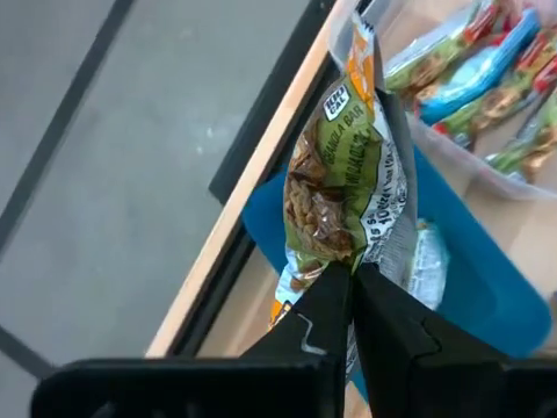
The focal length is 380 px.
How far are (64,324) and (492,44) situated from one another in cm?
144.7

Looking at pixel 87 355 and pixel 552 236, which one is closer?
pixel 552 236

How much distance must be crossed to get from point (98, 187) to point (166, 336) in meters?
1.171

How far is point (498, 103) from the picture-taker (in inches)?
10.27

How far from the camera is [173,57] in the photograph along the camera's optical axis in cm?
134.5

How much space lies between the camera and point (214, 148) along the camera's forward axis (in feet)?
4.115

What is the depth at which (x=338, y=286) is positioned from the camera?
85 millimetres

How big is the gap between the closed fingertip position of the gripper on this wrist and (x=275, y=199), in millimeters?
174

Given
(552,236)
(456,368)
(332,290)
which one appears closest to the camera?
(456,368)

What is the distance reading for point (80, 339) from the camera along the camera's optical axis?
1.284 meters

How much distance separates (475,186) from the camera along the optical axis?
28.9cm

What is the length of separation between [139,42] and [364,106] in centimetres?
150.7

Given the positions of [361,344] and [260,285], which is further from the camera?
[260,285]

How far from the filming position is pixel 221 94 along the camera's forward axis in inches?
50.21

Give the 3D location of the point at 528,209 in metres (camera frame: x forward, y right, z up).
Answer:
(0.276, 0.196, 0.000)

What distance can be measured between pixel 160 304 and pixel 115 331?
179mm

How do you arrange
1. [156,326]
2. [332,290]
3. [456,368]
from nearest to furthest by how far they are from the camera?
1. [456,368]
2. [332,290]
3. [156,326]

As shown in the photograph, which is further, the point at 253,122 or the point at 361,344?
the point at 253,122

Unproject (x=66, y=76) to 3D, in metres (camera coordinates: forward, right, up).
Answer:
(1.454, -0.771, 0.487)

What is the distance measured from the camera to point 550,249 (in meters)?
0.267

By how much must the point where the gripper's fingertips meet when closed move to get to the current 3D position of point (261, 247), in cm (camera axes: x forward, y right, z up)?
(15.6, -3.2, -0.6)

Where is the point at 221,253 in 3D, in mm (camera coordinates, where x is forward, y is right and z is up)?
(321, -47, -37)

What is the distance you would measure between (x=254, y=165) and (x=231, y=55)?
42.48 inches

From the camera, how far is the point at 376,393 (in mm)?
77

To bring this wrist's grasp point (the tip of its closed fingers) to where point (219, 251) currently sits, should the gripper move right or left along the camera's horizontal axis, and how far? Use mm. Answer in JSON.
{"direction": "left", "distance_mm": 69}

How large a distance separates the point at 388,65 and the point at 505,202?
144 millimetres

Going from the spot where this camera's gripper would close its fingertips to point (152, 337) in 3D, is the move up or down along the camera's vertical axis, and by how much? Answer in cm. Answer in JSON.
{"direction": "down", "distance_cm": 38.3}
